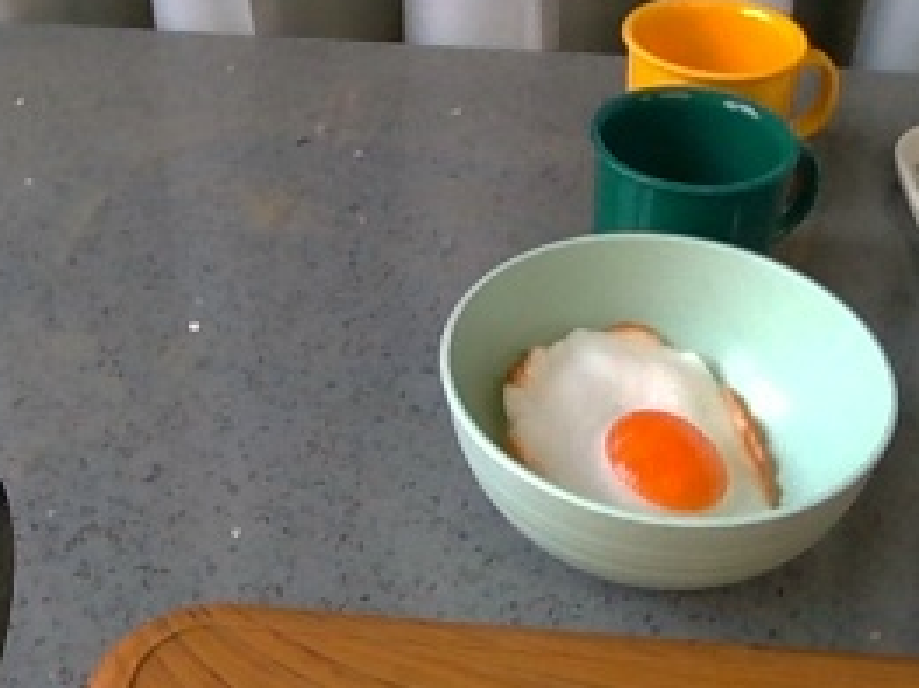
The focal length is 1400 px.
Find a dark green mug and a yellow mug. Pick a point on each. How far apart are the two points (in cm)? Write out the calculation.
Dark green mug: pixel (665, 186), depth: about 47.0 cm
Yellow mug: pixel (735, 47), depth: about 60.9 cm
Gap across the image: about 8.4 cm
Depth gap = 60.9 - 47.0 = 13.9 cm
Straight-line distance = sqrt(gap across the image^2 + depth gap^2) = sqrt(8.4^2 + 13.9^2) = 16.2 cm
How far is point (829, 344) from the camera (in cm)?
42.9
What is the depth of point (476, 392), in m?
0.42
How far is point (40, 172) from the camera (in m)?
0.61
